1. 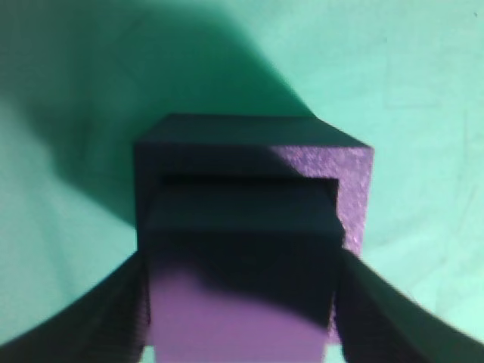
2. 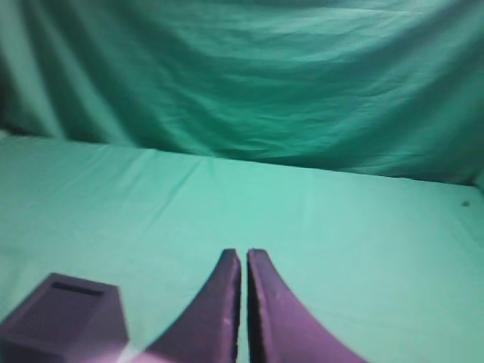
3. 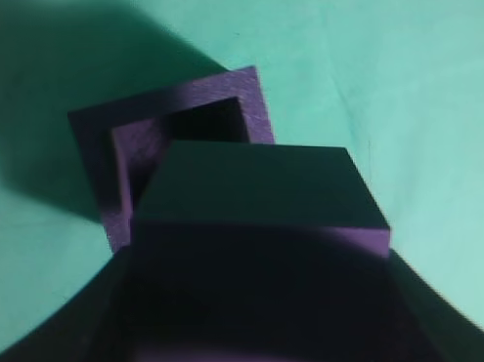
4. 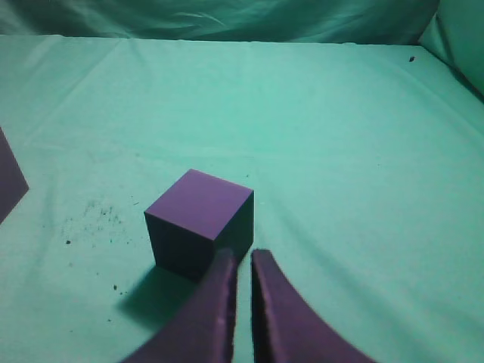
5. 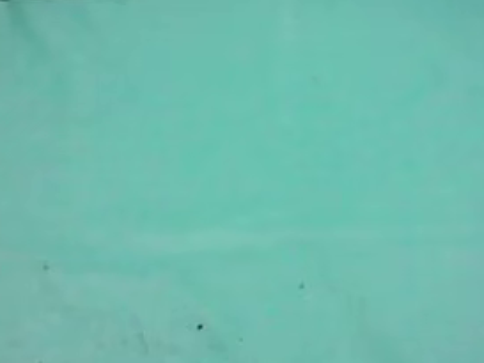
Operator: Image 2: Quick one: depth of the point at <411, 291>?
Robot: 18.2 inches
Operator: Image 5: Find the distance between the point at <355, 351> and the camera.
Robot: 12.9 inches
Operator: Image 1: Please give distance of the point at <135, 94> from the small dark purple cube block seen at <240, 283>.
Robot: 5.3 inches
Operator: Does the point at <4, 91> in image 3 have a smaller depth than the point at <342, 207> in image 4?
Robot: yes
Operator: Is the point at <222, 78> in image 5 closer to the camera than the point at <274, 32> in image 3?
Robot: no
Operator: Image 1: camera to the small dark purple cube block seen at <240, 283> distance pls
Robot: 4.2 inches
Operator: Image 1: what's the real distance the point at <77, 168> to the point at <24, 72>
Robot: 2.2 inches
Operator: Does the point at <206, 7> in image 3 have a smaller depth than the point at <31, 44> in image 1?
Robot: no
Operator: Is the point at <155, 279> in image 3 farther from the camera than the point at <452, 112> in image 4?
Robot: no
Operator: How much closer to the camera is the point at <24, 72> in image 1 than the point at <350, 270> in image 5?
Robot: 6.8 inches
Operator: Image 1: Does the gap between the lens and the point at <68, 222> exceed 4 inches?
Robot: yes
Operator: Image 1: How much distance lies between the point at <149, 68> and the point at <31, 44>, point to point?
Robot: 2.4 inches
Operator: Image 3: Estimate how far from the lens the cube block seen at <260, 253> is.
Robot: 4.0 inches
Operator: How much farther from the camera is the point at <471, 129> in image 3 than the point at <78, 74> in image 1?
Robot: 4.9 inches
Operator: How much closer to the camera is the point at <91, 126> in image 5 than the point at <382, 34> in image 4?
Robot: 5.2 inches
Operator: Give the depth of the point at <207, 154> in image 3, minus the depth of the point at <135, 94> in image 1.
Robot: -2.5 inches
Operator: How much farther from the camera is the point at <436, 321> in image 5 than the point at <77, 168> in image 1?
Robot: 4.8 inches
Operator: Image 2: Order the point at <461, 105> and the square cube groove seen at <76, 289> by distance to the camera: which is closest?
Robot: the square cube groove seen at <76, 289>
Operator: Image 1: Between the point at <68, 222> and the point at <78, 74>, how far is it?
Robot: 3.3 inches
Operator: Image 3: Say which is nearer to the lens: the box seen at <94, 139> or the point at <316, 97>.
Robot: the box seen at <94, 139>
